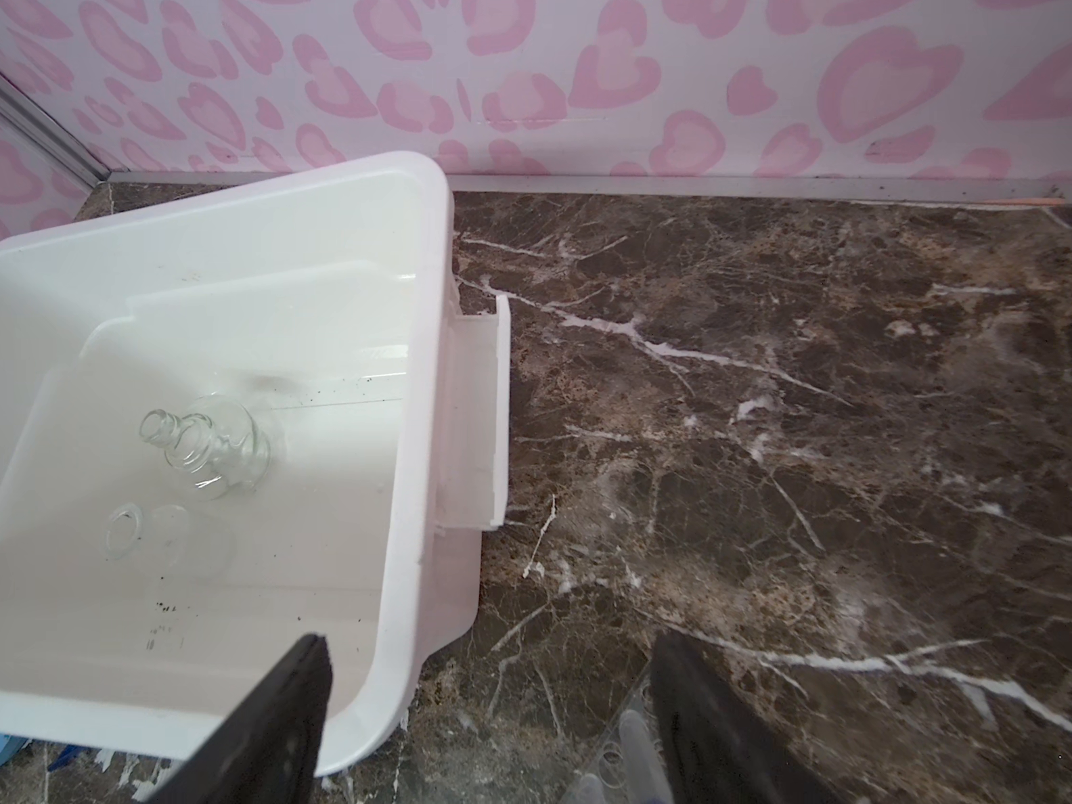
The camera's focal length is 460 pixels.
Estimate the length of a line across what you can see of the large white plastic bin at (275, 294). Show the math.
Physical size ~ 24.5 cm
Edge pixels: (170, 756), (177, 202)
Size in the image = sqrt((177 - 170)**2 + (756 - 202)**2) = 554 px
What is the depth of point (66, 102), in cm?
55.4
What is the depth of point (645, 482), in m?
0.304
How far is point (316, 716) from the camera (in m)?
0.087
